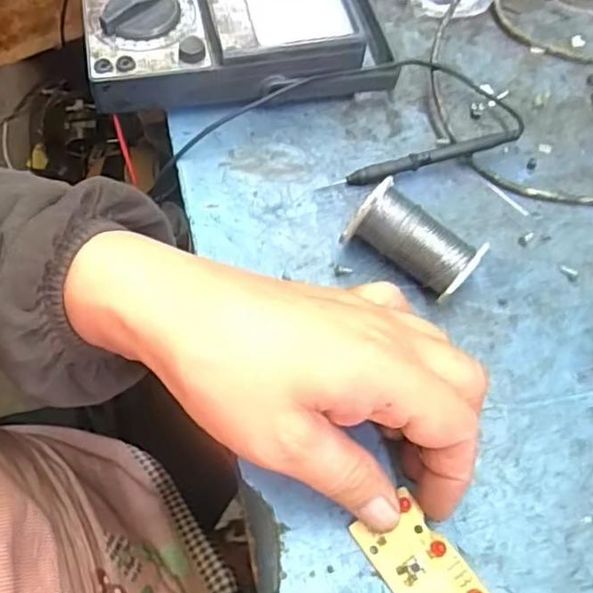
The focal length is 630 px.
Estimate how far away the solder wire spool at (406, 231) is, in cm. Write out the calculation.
Opposite edges: (361, 204), (468, 278)
Physical size ≈ 6.7 cm
Size in the image = √((468 - 361)² + (278 - 204)²) = 130 px
Distance = focal length · physical size / size in the image = 630 · 6.7 / 130 = 32.5 cm
